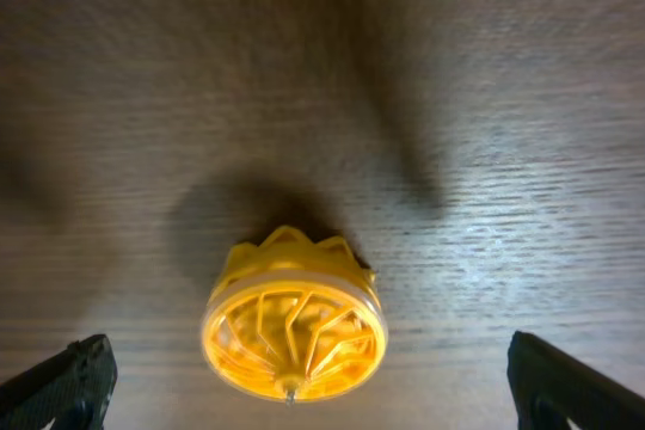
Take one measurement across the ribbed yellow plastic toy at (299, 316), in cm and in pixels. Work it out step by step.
Actual size ≈ 4.9 cm
Endpoints: (210, 299), (387, 334)
Apparent size = sqrt((387 - 210)^2 + (334 - 299)^2) = 180 px
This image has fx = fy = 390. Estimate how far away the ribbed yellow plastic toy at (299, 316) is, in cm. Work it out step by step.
Distance = focal length * actual size / apparent size = 390 * 4.9 / 180 = 10.6 cm
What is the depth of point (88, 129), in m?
0.100
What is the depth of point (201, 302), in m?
0.133
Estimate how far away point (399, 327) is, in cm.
13.8
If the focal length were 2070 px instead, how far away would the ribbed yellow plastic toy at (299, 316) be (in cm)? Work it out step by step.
Distance = focal length * actual size / apparent size = 2070 * 4.9 / 180 = 56.4 cm
